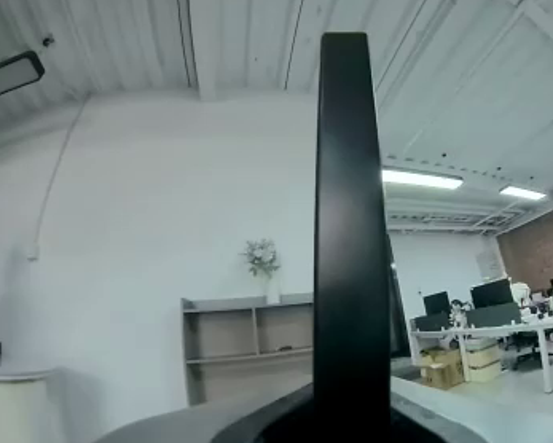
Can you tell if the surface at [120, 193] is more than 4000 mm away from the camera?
no
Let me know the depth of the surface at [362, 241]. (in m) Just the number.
0.07
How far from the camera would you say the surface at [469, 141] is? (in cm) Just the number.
243
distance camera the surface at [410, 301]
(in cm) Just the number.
318
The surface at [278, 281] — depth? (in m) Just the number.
1.33
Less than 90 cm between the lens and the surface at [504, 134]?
no
